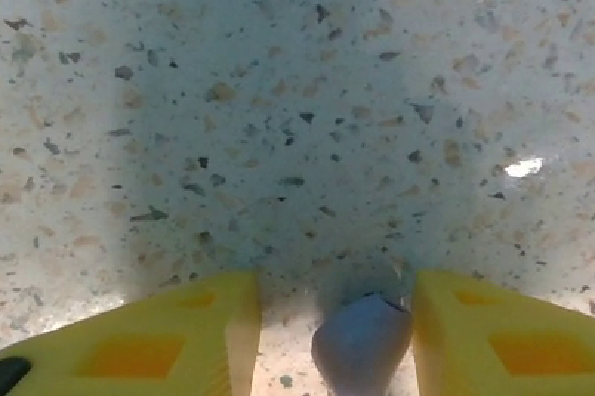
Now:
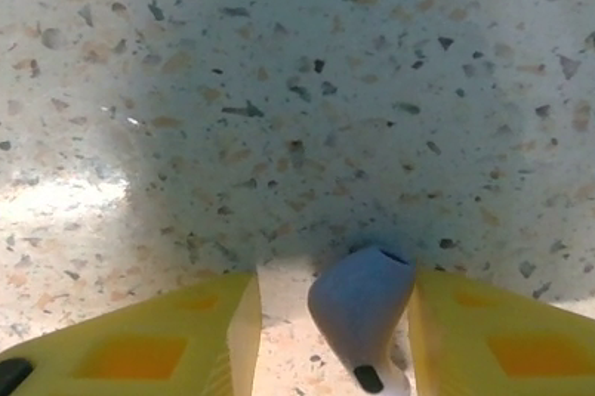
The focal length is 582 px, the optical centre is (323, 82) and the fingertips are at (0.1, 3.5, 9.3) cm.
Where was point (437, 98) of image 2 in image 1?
[316, 166]
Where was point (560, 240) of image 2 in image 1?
[476, 270]
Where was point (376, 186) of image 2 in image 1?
[288, 258]
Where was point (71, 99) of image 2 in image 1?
out of view
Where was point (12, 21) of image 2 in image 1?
out of view
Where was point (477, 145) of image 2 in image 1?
[366, 200]
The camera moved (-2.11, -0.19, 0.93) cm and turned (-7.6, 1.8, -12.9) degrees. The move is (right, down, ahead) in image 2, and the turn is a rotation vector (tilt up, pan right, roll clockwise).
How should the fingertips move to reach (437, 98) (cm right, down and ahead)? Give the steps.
In image 1: (316, 166)
Lens distortion: small
With the camera's turn undone = (316, 166) rotated by (7.6, -1.8, 12.9) degrees = (288, 83)
Disparity in x = 288 − 437 = -149 px
Pixels from centre = 288 − 323 = -35 px
Depth = (focal length × move right − pixels from centre × move ahead) / disparity = (582 × (-2.11) − (-35) × 0.93) / (-149) = (-1228.02 − (-32.55)) / (-149) = -1195.47 / (-149) = 8.0 cm
Right of the camera = (x − centre x) × depth / focal length = (437 − 323) × 8.0 / 582 = 1.6 cm
Down from the camera = (y − centre y) × depth / focal length = (98 − 82) × 8.0 / 582 = 0.2 cm
Offset = (right, down, depth) − fingertips = (1.6, 0.2, 8.0) − (0.1, 3.5, 9.3) = (1.5, -3.3, -1.3) cm
Between the fingers? no
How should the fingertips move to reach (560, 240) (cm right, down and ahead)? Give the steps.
In image 1: (476, 270)
Lens distortion: small
With the camera's turn undone = (476, 270) rotated by (7.6, -1.8, 12.9) degrees = (416, 213)
Disparity in x = 416 − 560 = -144 px
Pixels from centre = 416 − 323 = 93 px
Depth = (focal length × move right − pixels from centre × move ahead) / disparity = (582 × (-2.11) − 93 × 0.93) / (-144) = (-1228.02 − 86.49) / (-144) = -1314.51 / (-144) = 9.1 cm
Right of the camera = (x − centre x) × depth / focal length = (560 − 323) × 9.1 / 582 = 3.7 cm
Down from the camera = (y − centre y) × depth / focal length = (240 − 82) × 9.1 / 582 = 2.5 cm
Offset = (right, down, depth) − fingertips = (3.7, 2.5, 9.1) − (0.1, 3.5, 9.3) = (3.6, -1.0, -0.2) cm
Between the fingers? maybe
